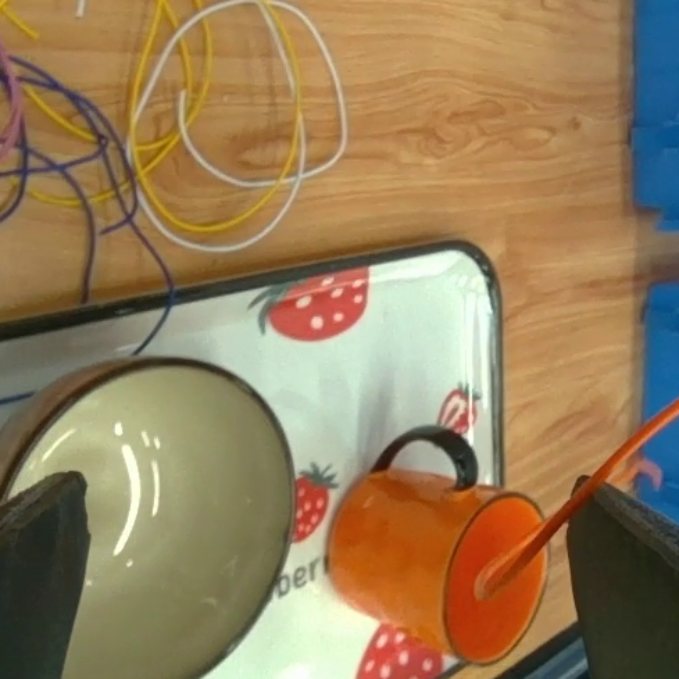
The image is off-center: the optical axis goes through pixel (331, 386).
Question: Suppose the camera sits at the origin with axes x right, y down, z forward. Where, in inches, is the orange mug?
Answer: (1.8, 2.7, 17.4)

